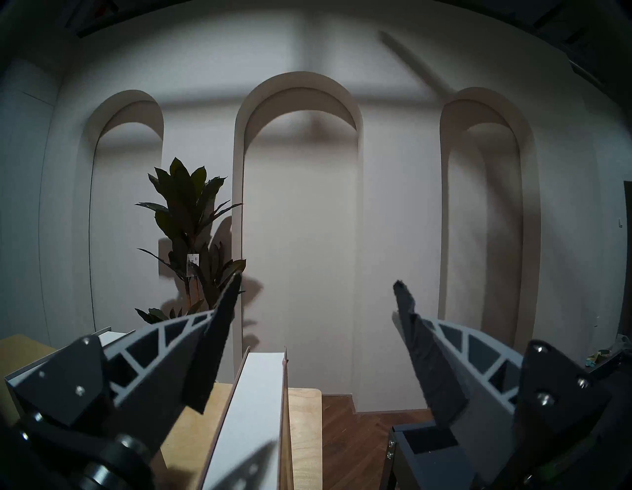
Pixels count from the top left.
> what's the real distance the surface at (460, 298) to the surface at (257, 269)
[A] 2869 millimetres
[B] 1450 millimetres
[B] 1450 millimetres
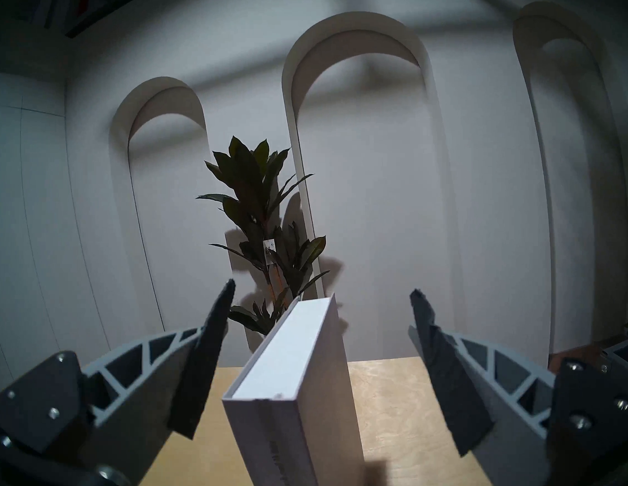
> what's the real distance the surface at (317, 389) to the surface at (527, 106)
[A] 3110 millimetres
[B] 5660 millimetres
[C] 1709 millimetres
[C] 1709 millimetres
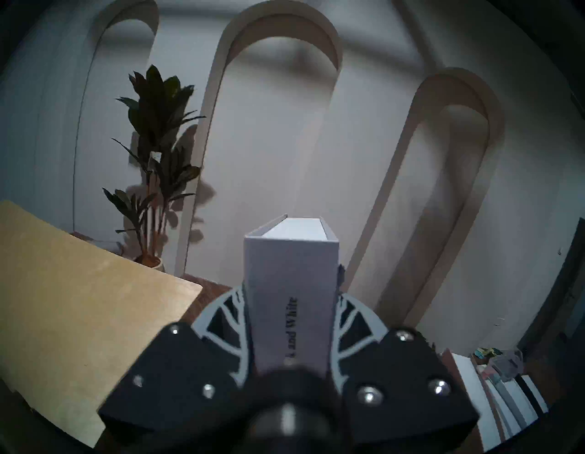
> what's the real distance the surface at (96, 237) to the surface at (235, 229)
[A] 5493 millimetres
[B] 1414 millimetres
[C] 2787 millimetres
[B] 1414 millimetres
